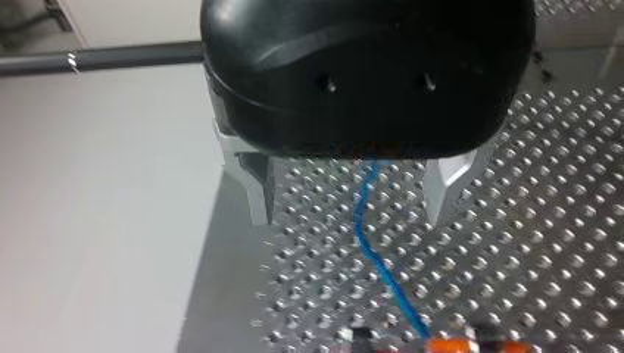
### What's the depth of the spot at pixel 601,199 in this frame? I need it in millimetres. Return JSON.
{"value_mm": 318}

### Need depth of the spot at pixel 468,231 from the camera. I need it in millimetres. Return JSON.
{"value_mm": 311}

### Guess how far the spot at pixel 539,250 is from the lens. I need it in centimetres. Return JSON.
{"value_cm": 29.5}

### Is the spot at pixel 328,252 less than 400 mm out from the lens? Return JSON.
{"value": true}

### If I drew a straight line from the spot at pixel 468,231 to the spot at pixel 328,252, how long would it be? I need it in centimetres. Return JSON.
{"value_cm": 9.8}

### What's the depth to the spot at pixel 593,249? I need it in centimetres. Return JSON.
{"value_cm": 29.2}

